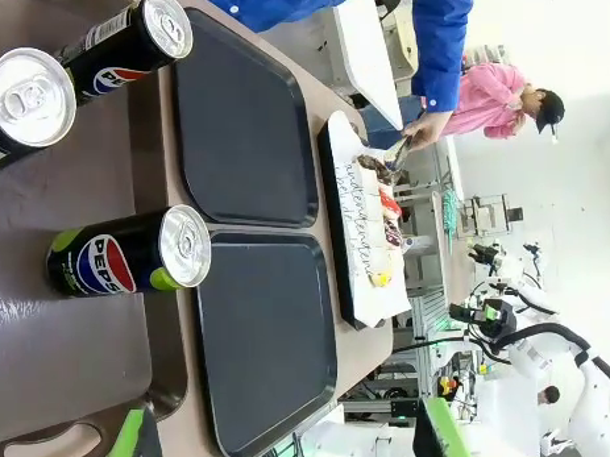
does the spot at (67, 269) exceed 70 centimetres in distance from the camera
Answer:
no
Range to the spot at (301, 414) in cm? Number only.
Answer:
62.6
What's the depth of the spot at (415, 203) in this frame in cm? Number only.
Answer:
280.8
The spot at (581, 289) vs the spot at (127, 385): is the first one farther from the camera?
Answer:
yes
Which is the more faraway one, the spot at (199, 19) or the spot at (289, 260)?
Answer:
spot at (289, 260)
